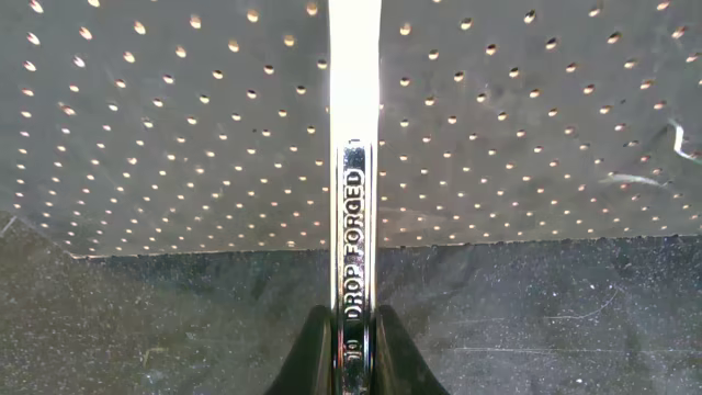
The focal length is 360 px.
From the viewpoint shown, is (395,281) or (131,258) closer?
(395,281)

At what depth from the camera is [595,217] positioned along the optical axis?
0.26m

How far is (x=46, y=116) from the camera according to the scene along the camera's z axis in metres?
0.20

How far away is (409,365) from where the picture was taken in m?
0.07

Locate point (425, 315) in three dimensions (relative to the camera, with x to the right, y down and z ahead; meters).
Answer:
(0.060, 0.087, 0.263)

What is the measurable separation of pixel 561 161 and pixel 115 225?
32.5 centimetres

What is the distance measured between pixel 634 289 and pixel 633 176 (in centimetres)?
9.2

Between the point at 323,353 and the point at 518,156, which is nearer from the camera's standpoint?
the point at 323,353

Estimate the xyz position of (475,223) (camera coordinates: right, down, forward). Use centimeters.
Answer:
(9.8, 1.9, 26.6)

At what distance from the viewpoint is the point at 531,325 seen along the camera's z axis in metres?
0.25

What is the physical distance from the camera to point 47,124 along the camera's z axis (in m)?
0.20

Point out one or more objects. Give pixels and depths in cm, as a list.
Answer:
- combination wrench (355, 219): 7.7 cm

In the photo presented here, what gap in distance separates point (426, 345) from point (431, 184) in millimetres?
115

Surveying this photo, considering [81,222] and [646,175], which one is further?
[81,222]

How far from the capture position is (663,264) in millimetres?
261

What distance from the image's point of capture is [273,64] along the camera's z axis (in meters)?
0.17

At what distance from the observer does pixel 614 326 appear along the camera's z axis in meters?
0.24

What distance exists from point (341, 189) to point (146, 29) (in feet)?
0.46
